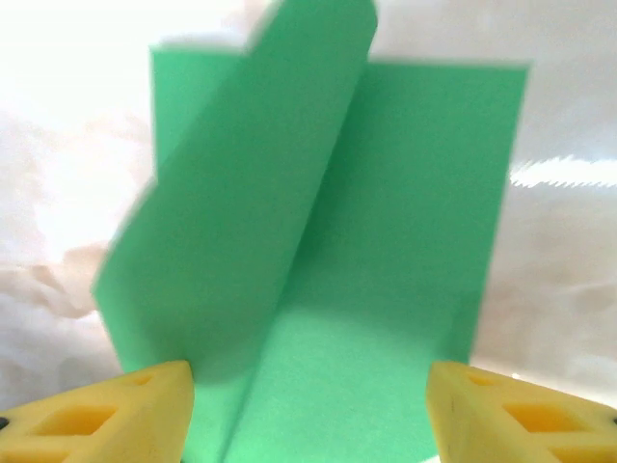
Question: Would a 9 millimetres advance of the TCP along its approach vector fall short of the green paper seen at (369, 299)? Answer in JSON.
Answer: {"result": true}

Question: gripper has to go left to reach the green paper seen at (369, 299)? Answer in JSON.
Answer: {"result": false}

